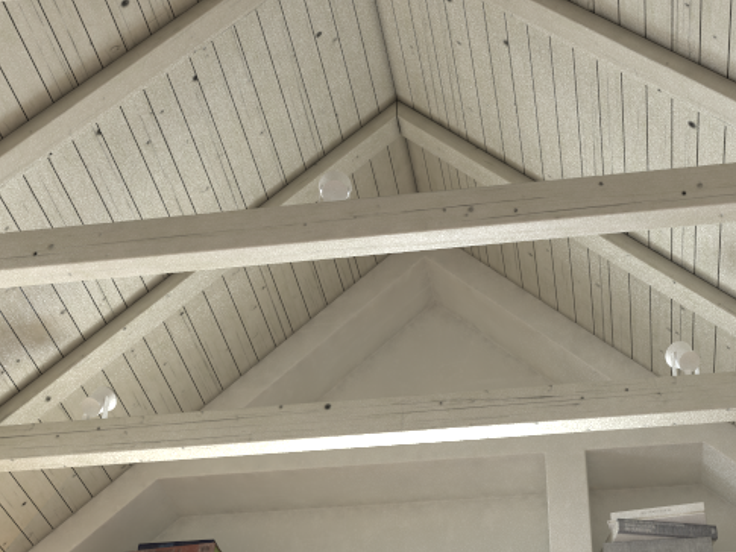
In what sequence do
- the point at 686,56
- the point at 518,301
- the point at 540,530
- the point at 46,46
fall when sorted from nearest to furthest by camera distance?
1. the point at 686,56
2. the point at 46,46
3. the point at 540,530
4. the point at 518,301

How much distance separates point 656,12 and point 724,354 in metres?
0.91

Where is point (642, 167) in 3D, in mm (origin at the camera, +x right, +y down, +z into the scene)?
(566, -222, 2748)

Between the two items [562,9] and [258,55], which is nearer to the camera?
[562,9]

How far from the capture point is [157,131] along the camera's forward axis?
288 cm

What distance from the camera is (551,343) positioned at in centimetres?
342

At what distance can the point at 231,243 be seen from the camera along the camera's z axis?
7.42 ft

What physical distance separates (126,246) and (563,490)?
1329 millimetres

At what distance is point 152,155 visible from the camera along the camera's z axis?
2.90m

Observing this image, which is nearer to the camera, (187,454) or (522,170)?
(187,454)

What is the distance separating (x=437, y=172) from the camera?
346 centimetres

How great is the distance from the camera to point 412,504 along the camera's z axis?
11.2ft

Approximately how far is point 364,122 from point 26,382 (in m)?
1.03

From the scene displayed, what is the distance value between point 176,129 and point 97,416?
0.76m

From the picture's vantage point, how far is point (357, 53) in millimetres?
3184

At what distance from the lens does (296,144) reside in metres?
3.20

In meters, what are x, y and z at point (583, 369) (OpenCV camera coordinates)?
(0.55, 0.24, 3.38)

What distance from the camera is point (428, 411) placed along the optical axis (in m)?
2.70

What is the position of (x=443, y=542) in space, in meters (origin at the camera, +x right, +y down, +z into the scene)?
(0.19, 0.67, 3.33)

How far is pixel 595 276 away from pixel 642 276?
0.83 ft

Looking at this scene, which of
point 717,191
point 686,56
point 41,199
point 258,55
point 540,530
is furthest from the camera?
point 540,530

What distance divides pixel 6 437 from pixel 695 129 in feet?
5.11

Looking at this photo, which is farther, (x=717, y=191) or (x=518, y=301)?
(x=518, y=301)
